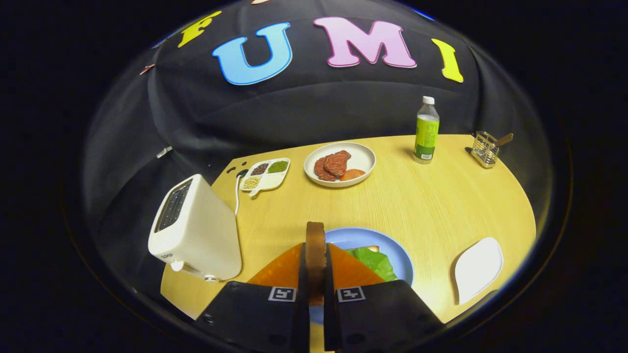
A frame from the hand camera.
Determine the distance from the tomato slice at (x=353, y=174) to the white toaster at (x=194, y=231). (Unit: inches) Tell me briefly. Answer: That's roughly 14.9 inches.
Can you tell how far the green bottle at (x=426, y=131) is from the camera in inches? Tell me briefly. Answer: Estimated at 12.9 inches.
Estimate the camera's range to the blue plate at (x=365, y=237). (Unit: inches) Tell me briefly. Answer: 10.2 inches, roughly.
Answer this for the image: the leafy greens at (x=375, y=262) closer to the camera than the tomato slice at (x=353, y=174)? Answer: Yes
